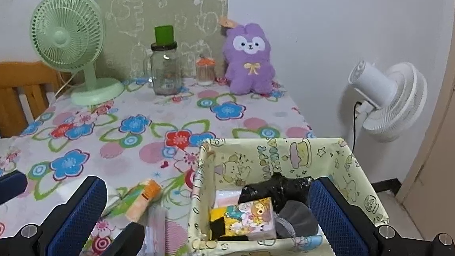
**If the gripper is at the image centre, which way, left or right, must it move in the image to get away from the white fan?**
left

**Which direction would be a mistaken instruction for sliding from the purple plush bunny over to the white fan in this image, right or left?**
left

